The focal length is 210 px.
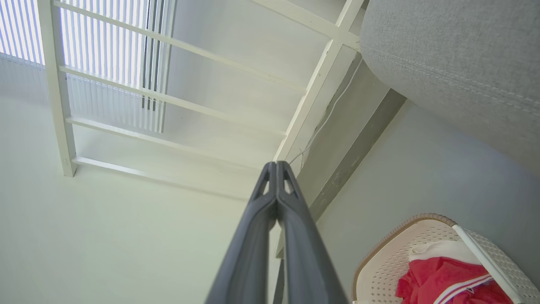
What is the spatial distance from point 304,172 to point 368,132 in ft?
1.310

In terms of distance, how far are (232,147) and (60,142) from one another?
70.1 centimetres

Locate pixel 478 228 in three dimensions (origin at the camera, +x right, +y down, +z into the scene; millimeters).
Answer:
(390, 141, 363)

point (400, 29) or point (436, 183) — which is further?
point (436, 183)

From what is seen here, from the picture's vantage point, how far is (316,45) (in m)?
0.863

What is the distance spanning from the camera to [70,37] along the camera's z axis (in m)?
0.644

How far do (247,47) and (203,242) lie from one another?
2.926 feet

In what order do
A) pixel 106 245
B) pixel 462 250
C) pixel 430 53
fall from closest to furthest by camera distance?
pixel 430 53 → pixel 462 250 → pixel 106 245

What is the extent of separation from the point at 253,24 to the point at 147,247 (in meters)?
1.037

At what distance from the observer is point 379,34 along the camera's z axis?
0.941 ft

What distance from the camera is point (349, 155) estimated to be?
2.338ft

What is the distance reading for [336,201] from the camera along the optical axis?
803mm

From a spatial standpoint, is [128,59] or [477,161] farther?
[128,59]

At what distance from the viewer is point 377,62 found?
31.3 centimetres

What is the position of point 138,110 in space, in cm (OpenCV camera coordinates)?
(-60.9, -19.4, 93.8)

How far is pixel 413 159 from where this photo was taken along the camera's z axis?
0.536 metres

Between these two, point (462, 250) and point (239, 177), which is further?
point (239, 177)

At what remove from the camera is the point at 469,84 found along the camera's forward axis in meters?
0.164

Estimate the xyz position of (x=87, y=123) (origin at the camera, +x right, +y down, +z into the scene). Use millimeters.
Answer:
(-685, -109, 750)

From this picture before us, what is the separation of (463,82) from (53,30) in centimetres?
95.4

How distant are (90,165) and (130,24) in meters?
0.640

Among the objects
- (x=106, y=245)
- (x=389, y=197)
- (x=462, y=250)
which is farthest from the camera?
(x=106, y=245)

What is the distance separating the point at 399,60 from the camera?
0.253 m
